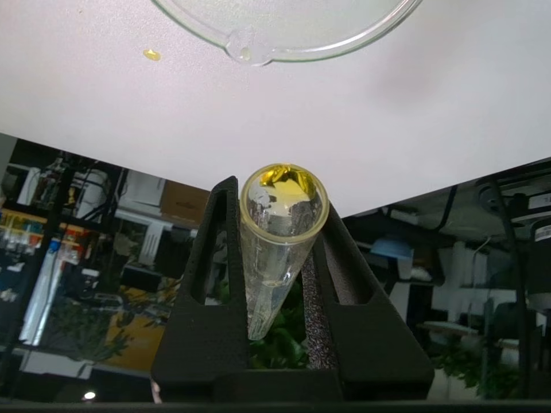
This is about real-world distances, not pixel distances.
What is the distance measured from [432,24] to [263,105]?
0.394 ft

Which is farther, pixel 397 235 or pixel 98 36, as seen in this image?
pixel 397 235

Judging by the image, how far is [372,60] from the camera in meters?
0.20

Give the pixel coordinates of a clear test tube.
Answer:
(275, 252)

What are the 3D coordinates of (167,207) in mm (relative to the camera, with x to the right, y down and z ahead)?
(-722, 6, 2421)

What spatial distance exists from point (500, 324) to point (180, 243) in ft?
7.90

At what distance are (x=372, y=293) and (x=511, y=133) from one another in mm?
203

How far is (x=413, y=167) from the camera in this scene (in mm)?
311

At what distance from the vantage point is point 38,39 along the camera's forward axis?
8.89 inches

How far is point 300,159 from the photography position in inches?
13.45

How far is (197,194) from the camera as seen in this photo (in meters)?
2.48

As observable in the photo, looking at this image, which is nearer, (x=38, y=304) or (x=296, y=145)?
(x=296, y=145)

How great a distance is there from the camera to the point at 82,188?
2.56 metres

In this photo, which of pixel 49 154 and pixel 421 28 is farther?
pixel 49 154

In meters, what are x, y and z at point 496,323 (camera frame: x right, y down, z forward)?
(1.577, 0.844, 2.829)

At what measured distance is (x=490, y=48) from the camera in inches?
6.85

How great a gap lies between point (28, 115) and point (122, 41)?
22.6 cm

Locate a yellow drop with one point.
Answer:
(152, 54)

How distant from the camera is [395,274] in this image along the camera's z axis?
2.29 metres
